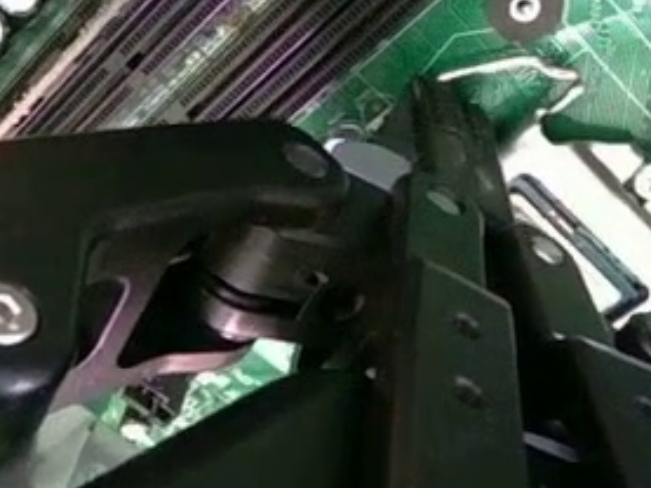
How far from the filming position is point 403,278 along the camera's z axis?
97 millimetres

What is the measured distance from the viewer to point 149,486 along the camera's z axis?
69 mm

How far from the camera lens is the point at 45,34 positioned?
150 millimetres

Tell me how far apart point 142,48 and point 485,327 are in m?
0.080

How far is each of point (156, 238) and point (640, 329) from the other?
6.3 centimetres

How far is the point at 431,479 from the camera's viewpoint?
0.238 feet

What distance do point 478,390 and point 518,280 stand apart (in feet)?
0.115

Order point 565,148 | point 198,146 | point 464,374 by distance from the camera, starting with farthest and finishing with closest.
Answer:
point 565,148 → point 198,146 → point 464,374

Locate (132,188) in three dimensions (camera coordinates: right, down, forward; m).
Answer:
(-0.020, -0.006, 0.095)

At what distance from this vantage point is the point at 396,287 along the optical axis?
3.84 inches

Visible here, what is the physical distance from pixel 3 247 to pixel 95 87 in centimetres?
7.7

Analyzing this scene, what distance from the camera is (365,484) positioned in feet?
0.244

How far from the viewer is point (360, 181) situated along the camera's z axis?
0.410ft

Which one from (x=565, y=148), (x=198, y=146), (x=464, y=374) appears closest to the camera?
(x=464, y=374)

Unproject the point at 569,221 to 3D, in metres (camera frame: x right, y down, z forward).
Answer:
(0.043, -0.004, 0.160)

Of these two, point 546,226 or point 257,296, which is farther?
point 546,226

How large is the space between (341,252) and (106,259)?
0.031 metres

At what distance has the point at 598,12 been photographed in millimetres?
143

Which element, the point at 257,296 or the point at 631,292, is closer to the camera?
the point at 257,296

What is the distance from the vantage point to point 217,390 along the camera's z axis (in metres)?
0.201

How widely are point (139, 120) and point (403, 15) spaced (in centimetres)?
4.8

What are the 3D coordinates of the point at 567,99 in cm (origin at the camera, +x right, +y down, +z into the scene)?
(4.0, -2.4, 15.2)
